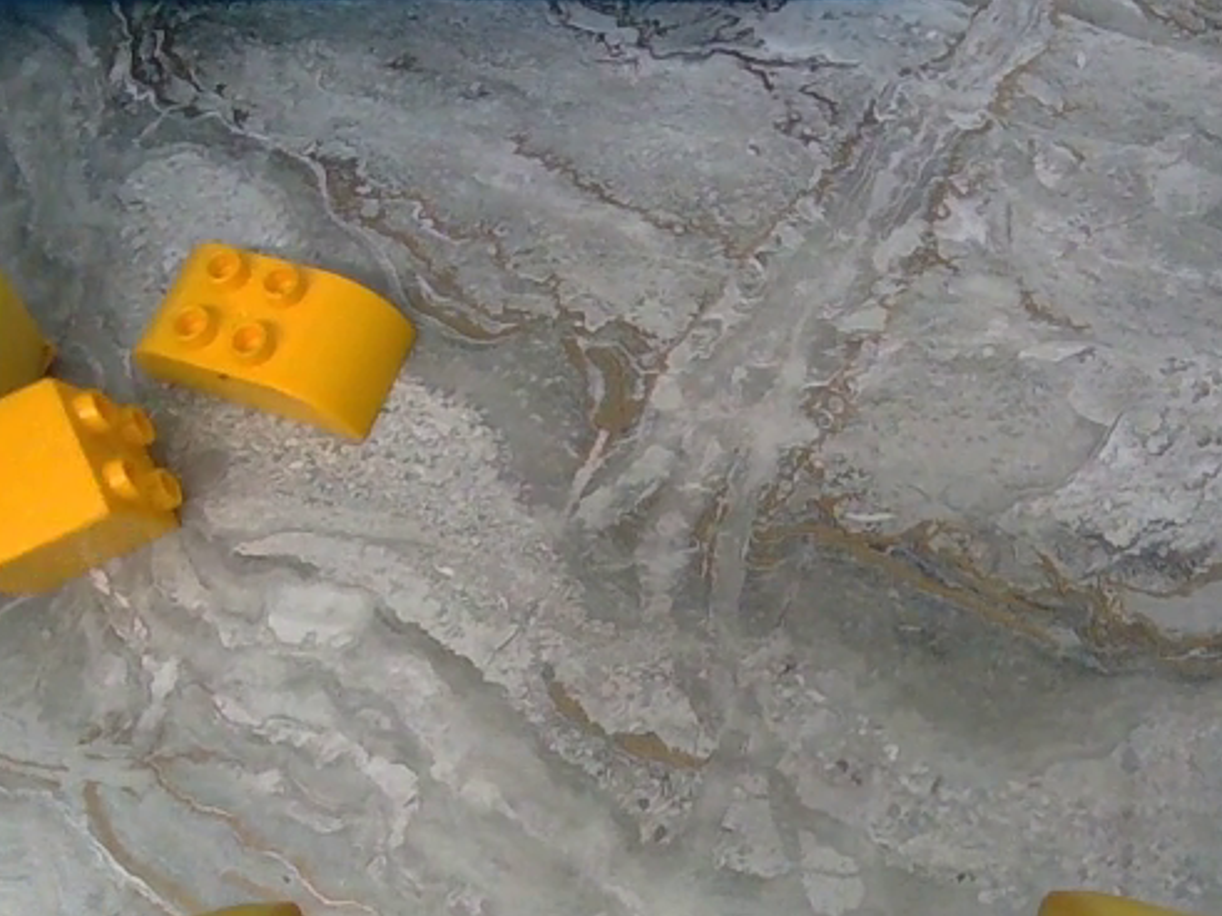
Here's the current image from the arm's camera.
In the real world, the longest dimension of the curved orange-yellow brick @ (275, 339) is about six centimetres.
The estimated width of the curved orange-yellow brick @ (275, 339) is three centimetres.
